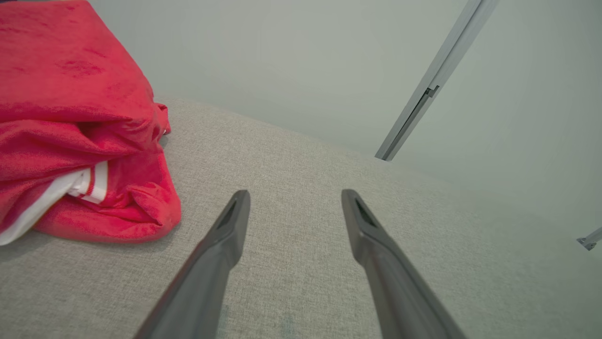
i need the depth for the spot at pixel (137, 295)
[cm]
14.6
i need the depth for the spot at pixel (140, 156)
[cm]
21.0
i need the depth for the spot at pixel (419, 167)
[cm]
79.5
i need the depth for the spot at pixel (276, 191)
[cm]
26.2
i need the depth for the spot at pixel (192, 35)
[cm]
57.4
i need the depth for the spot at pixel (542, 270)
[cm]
31.8
